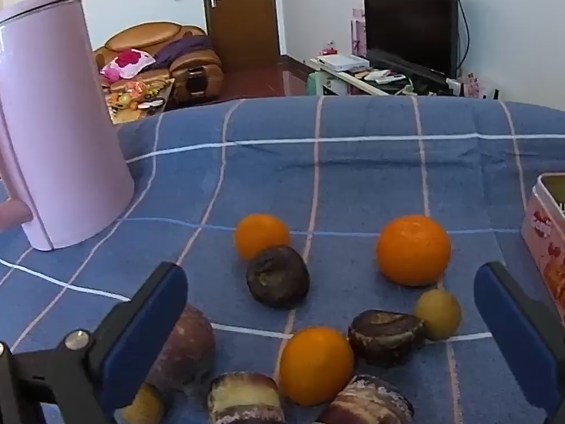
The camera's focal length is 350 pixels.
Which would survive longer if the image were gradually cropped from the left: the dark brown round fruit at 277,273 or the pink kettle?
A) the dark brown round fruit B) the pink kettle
A
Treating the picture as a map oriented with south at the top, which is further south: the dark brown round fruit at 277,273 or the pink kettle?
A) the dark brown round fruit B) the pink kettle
B
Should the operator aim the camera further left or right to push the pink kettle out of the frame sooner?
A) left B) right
B
